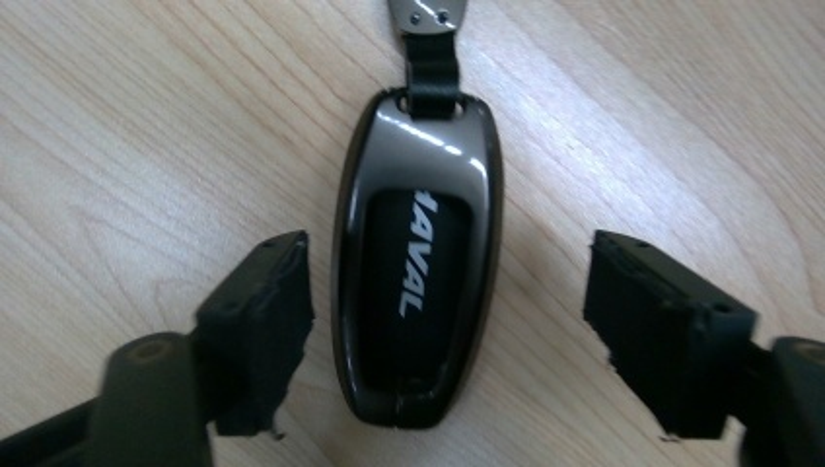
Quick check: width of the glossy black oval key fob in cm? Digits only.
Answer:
4.0
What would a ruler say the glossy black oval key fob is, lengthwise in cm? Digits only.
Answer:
8.1
